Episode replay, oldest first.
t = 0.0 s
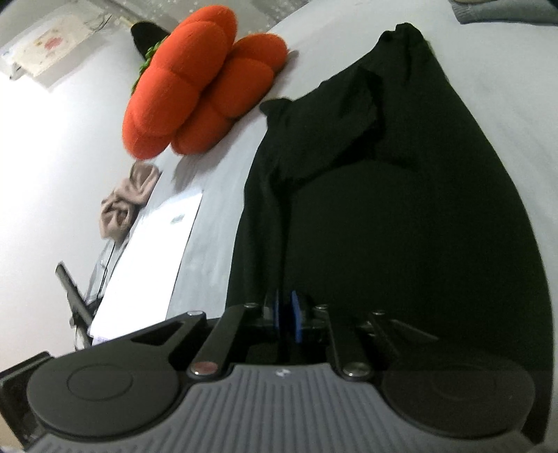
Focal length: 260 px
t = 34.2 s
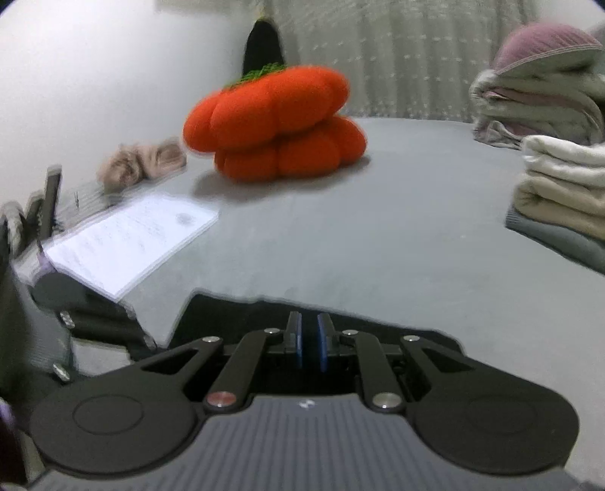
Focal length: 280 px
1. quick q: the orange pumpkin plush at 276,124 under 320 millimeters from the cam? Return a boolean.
False
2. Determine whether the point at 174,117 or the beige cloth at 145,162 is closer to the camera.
The beige cloth at 145,162.
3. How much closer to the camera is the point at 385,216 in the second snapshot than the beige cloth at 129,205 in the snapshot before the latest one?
353 millimeters.
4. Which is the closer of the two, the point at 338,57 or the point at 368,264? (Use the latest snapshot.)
The point at 368,264.
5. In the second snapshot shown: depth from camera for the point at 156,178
~738 millimeters.
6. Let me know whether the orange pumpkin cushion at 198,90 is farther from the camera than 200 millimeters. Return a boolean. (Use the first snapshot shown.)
True
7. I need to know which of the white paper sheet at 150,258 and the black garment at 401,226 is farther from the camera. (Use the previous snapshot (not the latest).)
The white paper sheet.
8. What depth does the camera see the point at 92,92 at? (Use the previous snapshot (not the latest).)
~1435 millimeters.
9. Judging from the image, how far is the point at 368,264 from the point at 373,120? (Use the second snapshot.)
~1126 millimeters.
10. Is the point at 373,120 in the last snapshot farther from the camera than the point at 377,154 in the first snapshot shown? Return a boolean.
True
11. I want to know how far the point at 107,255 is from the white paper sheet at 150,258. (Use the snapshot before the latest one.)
~697 millimeters.
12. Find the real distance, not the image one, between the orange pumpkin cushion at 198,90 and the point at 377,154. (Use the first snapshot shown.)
~356 millimeters.
